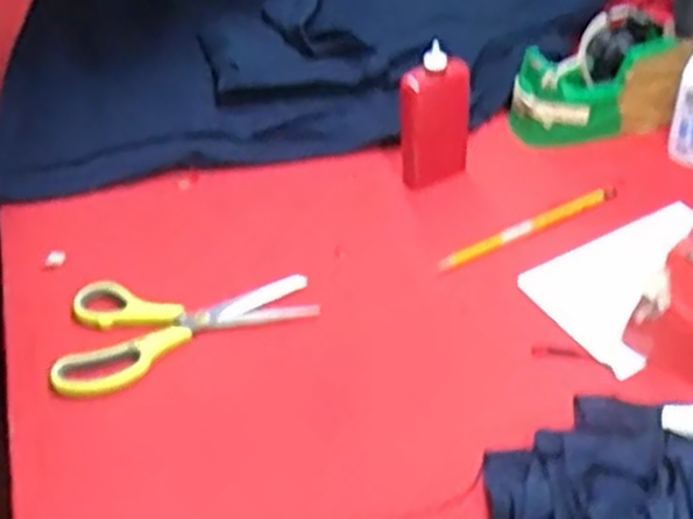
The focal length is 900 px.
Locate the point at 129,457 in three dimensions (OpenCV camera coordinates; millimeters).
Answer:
(-138, 127, 576)

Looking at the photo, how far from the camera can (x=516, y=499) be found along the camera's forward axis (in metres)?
0.512

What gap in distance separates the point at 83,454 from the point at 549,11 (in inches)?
24.71

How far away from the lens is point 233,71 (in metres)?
0.858

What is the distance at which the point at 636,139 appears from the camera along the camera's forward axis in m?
0.805

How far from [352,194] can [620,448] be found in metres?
0.342

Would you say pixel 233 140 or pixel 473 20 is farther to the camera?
pixel 473 20

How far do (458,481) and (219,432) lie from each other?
156 millimetres

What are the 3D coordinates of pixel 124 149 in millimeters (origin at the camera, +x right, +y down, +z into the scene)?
(-198, -98, 803)

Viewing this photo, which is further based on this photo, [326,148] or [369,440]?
[326,148]

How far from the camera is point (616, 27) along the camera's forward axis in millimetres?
788

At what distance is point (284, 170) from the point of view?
2.624 feet

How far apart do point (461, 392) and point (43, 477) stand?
0.890 ft

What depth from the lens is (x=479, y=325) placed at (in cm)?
63.6

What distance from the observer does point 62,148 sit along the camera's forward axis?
0.807m

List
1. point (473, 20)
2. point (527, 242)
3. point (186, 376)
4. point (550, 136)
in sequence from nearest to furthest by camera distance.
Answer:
point (186, 376) → point (527, 242) → point (550, 136) → point (473, 20)

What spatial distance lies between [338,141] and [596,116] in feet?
0.753

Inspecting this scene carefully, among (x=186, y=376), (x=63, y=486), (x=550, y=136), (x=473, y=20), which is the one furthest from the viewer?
(x=473, y=20)

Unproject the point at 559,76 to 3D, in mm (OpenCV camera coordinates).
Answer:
(185, -159, 781)

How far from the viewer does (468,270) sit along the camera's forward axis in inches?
26.66

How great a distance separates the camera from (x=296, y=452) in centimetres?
56.9

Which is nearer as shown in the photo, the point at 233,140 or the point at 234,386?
the point at 234,386

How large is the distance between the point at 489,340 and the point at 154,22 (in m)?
0.531
